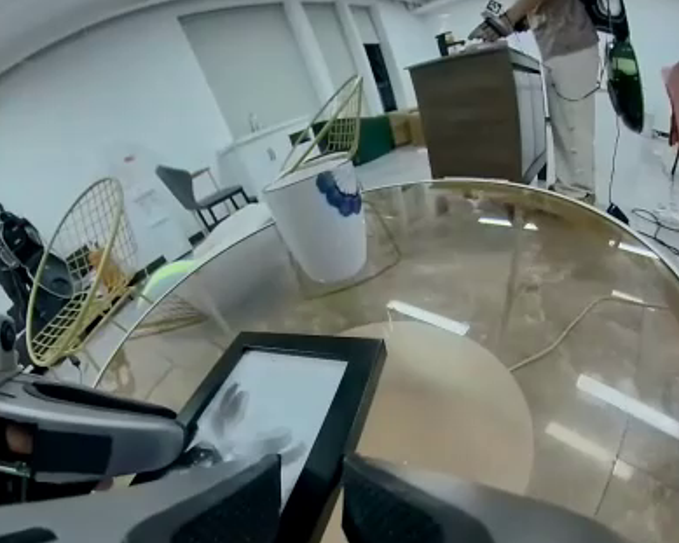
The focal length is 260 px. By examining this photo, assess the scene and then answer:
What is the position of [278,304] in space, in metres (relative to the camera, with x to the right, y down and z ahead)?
(-0.113, 0.060, 0.479)

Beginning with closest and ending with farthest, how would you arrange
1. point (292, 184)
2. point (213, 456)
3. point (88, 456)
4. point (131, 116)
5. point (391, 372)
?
point (88, 456), point (213, 456), point (292, 184), point (391, 372), point (131, 116)

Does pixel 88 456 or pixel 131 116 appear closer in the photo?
pixel 88 456

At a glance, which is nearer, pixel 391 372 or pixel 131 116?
pixel 391 372

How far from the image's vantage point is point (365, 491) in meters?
0.071

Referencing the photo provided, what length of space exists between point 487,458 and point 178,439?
1.033 feet

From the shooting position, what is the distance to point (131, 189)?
206.4 cm

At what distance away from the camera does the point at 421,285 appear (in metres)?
0.439

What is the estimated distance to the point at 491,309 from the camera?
1.168 feet

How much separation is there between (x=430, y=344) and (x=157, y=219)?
267.4cm

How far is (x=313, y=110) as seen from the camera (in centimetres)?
360.2

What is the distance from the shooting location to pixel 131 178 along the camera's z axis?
2057 millimetres

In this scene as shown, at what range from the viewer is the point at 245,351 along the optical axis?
0.167 metres

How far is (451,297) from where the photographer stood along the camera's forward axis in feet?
1.335

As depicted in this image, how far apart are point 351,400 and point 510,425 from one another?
275 millimetres

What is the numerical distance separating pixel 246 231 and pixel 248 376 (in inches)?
38.82

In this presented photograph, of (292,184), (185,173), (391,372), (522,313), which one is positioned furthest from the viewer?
(185,173)

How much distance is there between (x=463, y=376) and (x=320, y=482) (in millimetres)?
330

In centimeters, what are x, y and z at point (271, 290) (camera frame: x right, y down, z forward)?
(-12.5, 3.3, 47.6)

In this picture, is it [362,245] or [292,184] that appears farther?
[362,245]

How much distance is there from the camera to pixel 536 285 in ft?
0.978

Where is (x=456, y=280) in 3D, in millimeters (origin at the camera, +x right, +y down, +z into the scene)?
(182, 9, 403)
